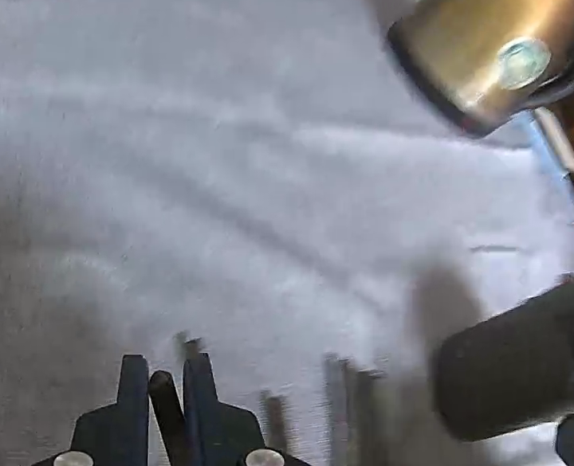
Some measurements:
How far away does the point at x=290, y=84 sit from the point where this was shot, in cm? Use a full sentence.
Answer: From the lens, the point at x=290, y=84 is about 37.0 cm away.
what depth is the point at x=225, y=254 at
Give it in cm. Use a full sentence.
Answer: From the viewpoint of this photo, the point at x=225, y=254 is 26.7 cm away.
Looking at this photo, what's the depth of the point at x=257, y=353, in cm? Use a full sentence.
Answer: The point at x=257, y=353 has a depth from the camera of 25.0 cm.
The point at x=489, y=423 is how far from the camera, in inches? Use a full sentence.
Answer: The range from the camera to the point at x=489, y=423 is 10.9 in.
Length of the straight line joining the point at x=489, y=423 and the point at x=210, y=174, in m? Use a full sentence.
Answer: The direct distance between the point at x=489, y=423 and the point at x=210, y=174 works out to 0.235 m.
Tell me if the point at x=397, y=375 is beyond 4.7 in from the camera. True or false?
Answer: true
